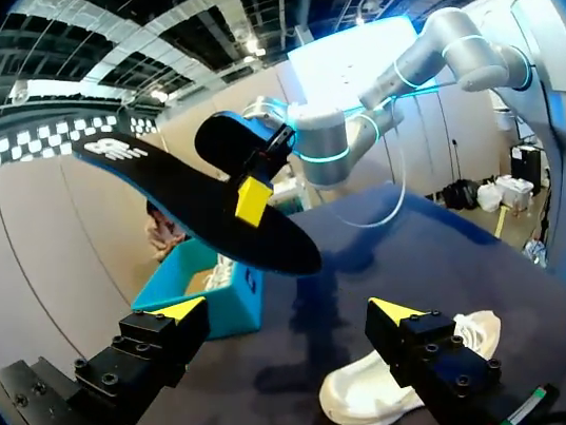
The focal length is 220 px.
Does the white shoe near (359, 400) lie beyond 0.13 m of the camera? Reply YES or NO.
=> YES.
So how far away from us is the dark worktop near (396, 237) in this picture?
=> The distance between the camera and the dark worktop near (396, 237) comes out to 0.59 m.
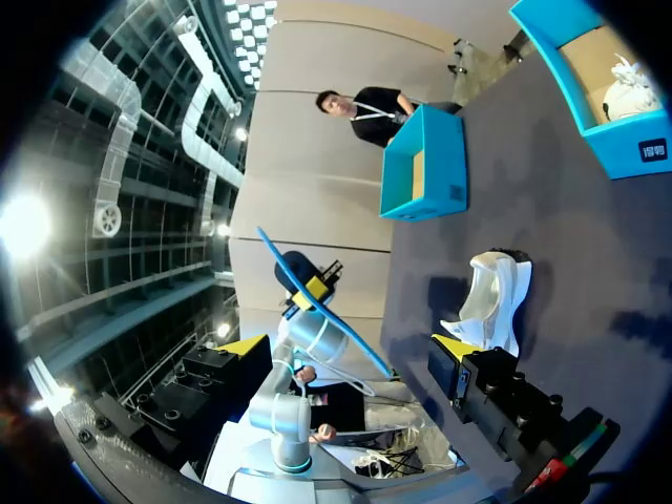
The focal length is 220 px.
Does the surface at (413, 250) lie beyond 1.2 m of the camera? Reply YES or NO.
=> NO.
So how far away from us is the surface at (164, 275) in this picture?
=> The distance between the camera and the surface at (164, 275) comes out to 4.02 m.
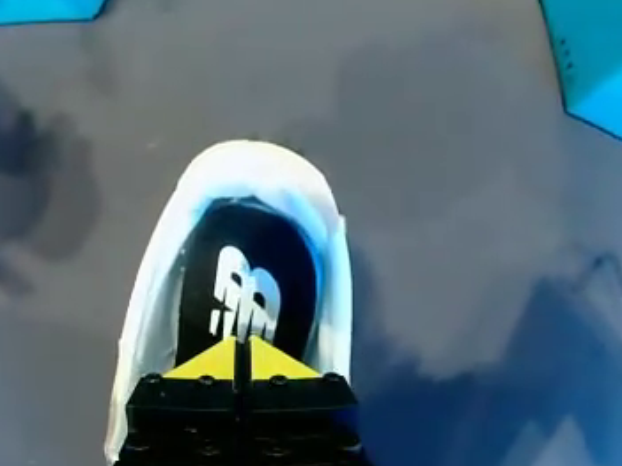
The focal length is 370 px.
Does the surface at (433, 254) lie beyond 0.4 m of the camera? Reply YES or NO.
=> NO.
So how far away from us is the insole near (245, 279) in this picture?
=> The distance between the camera and the insole near (245, 279) comes out to 0.14 m.
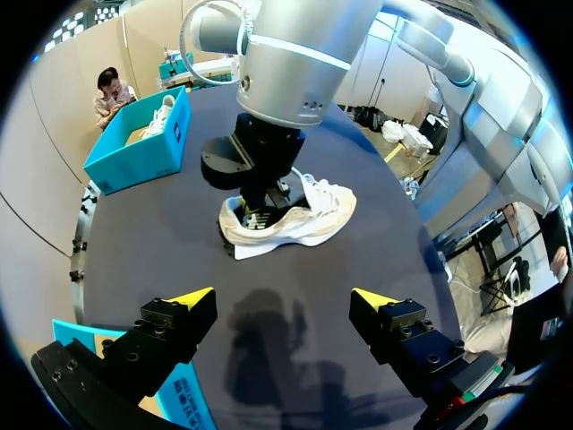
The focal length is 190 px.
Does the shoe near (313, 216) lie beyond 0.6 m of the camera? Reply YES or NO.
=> NO.
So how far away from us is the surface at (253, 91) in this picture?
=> The distance between the camera and the surface at (253, 91) comes out to 0.13 m.
